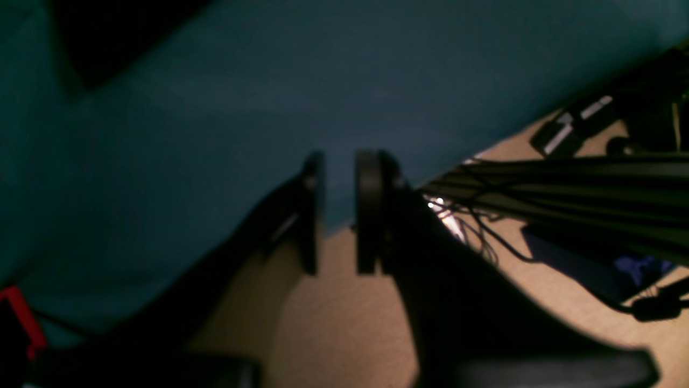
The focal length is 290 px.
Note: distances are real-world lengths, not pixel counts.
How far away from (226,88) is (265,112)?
0.076 feet

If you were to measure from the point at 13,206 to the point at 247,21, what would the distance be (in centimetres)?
16.0

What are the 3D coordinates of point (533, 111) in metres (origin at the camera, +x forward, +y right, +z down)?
(0.152, 0.096, -0.045)

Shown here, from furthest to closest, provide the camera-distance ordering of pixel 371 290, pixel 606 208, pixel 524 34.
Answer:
pixel 371 290
pixel 606 208
pixel 524 34

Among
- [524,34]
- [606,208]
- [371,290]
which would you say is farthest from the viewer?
[371,290]

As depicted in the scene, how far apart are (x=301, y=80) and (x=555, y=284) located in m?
1.079

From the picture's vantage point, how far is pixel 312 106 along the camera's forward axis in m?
0.150

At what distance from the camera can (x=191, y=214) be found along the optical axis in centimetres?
15.4

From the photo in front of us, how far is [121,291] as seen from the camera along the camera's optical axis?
0.522 ft

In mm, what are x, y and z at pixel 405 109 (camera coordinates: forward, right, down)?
(150, 28, -45)

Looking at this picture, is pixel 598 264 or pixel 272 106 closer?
pixel 272 106

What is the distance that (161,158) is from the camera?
151mm

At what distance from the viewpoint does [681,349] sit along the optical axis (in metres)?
0.938

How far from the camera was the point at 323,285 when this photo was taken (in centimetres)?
92.3

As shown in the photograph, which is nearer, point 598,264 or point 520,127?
point 520,127

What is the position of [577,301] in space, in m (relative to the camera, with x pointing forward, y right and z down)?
(0.926, 0.727, 0.334)

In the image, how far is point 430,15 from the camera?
0.145 m

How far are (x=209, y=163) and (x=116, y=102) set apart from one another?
0.056 metres

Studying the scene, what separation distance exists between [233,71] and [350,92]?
60 millimetres

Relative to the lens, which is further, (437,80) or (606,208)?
(606,208)

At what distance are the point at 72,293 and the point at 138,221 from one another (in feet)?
0.190

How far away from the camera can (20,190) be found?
0.502 feet

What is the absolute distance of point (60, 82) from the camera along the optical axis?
0.148m
